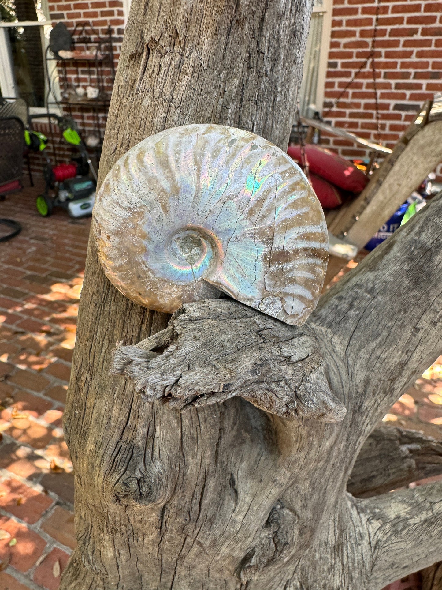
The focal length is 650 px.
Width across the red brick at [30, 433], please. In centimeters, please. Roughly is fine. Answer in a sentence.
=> In reality, the red brick at [30, 433] is 10 cm wide.
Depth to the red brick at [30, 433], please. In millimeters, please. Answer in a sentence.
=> Seen from the camera, the red brick at [30, 433] lies at a depth of 2811 mm.
